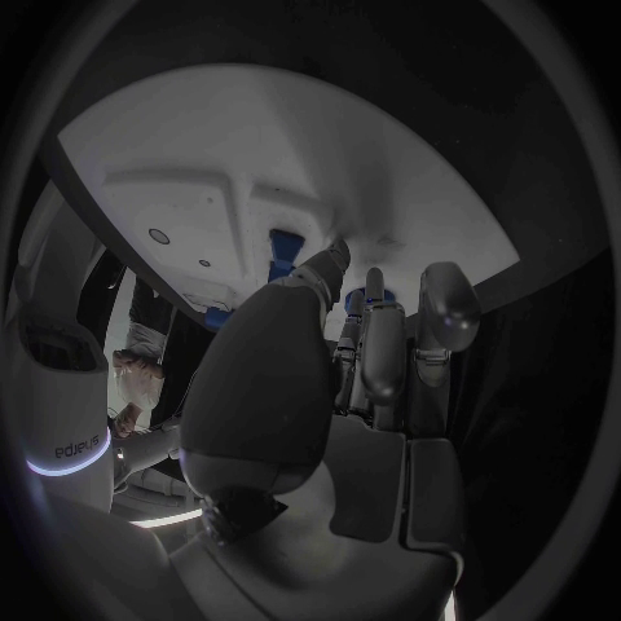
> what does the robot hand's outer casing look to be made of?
Looks like smooth hard plastic or metal
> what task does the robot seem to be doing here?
The robot hand seems to be reaching for or handling a blue piece at a pale panel with recesses.
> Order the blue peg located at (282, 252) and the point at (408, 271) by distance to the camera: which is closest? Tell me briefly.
The blue peg located at (282, 252) is in front.
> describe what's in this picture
A dim fisheye view of a grey robot hand with its fingers extended toward a pale panel with blue parts on it, with part of a white robot body and a person's arms at the left.
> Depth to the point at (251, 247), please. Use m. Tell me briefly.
The camera is 0.146 m from the point at (251, 247).
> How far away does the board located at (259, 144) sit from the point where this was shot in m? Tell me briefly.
Approximately 0.070 m.
